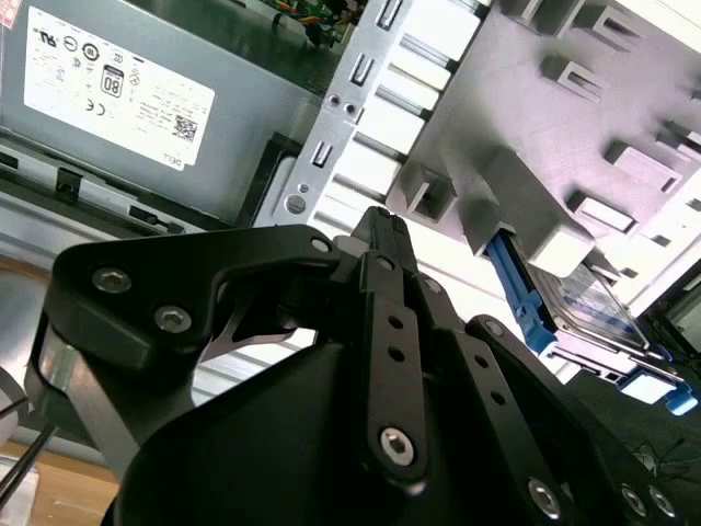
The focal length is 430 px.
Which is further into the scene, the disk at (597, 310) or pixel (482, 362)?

The disk at (597, 310) is deeper.

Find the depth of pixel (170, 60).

Roughly 18.1 centimetres.

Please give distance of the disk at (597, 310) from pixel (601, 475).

Around 24.5 centimetres.

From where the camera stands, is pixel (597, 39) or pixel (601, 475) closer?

Closer: pixel (601, 475)

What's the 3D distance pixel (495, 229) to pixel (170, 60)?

I get 25.8 centimetres.

